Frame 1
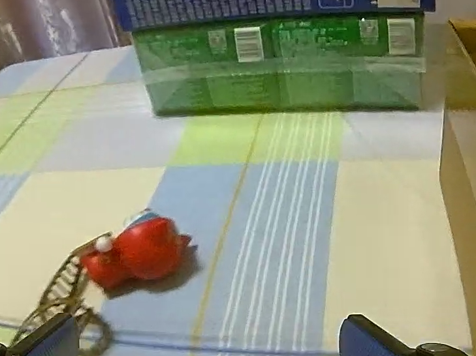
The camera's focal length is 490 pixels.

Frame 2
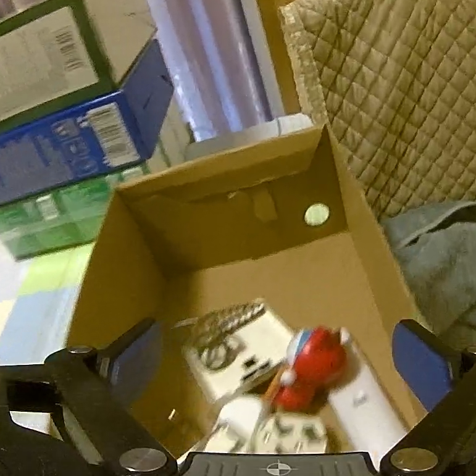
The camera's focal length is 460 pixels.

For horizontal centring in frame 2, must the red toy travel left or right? left
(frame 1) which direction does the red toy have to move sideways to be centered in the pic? right
